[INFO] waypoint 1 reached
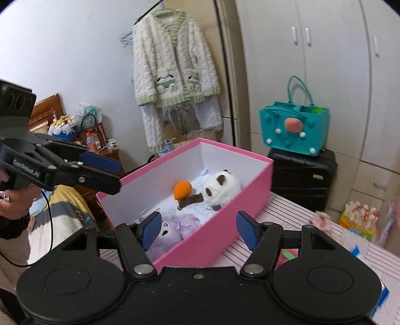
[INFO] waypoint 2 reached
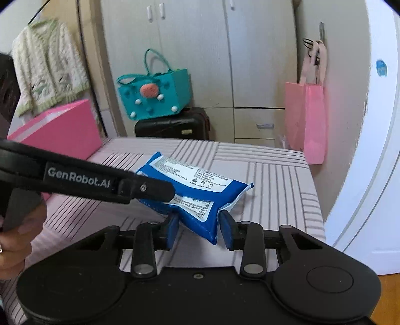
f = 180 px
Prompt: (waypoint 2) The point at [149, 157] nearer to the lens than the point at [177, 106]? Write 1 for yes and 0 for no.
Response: 1

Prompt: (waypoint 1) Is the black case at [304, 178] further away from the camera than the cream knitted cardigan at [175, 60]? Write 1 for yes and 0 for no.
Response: 0

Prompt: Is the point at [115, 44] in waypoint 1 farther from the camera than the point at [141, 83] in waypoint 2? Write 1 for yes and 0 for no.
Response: 1

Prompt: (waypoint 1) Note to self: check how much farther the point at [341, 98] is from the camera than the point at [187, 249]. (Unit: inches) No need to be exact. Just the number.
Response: 16

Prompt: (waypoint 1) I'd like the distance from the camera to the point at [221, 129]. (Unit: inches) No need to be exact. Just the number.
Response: 56

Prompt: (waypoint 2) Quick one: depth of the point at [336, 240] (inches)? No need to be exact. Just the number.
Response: 18

